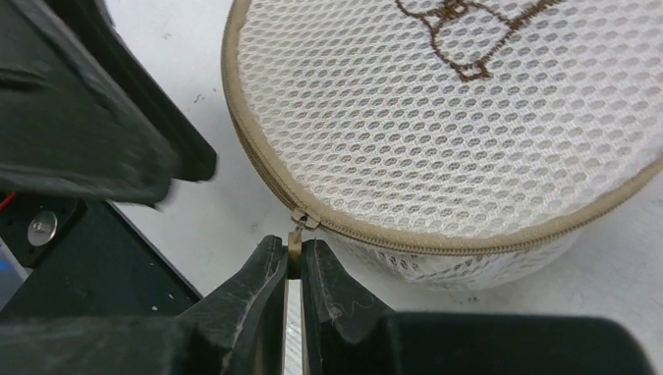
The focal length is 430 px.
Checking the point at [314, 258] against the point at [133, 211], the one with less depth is the point at [314, 258].
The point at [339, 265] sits 11.5 centimetres from the camera.
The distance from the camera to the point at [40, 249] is 32.5 centimetres.
